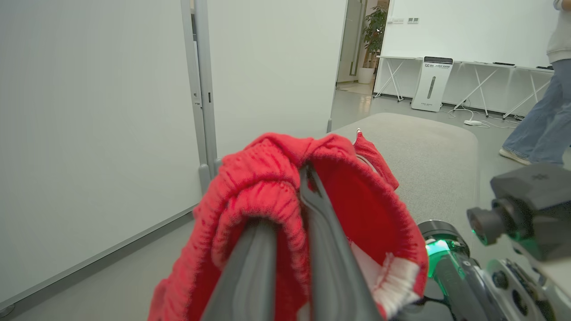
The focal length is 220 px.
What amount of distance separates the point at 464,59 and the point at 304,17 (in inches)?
108.62

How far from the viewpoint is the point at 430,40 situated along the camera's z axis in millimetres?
2836

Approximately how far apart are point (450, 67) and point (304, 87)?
2300mm

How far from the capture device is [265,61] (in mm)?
911

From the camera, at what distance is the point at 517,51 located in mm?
2300

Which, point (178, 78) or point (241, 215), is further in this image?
point (178, 78)

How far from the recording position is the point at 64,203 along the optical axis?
1.705 ft

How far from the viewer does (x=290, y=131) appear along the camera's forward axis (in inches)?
46.87

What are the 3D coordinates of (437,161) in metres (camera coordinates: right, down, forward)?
(0.451, 0.022, 0.641)

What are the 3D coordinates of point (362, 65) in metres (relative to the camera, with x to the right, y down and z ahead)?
(1.601, -1.854, 4.545)

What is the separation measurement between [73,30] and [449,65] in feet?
10.451

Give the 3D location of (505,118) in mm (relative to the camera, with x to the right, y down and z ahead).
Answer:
(2725, -440, 2585)

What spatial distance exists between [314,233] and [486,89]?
363.8 centimetres

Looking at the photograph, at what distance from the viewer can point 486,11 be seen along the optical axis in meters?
2.361

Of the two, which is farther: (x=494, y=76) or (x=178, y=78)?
(x=494, y=76)

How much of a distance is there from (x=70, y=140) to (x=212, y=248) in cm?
65.1

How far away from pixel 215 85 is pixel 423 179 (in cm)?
70.5

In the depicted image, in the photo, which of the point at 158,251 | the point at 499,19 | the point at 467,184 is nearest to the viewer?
the point at 467,184

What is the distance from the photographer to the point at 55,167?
0.488 meters

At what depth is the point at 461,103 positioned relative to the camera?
280.1 centimetres

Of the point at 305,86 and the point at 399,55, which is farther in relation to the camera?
the point at 399,55

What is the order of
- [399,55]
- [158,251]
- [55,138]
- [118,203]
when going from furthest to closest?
[399,55] → [158,251] → [118,203] → [55,138]

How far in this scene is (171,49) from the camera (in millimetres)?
622
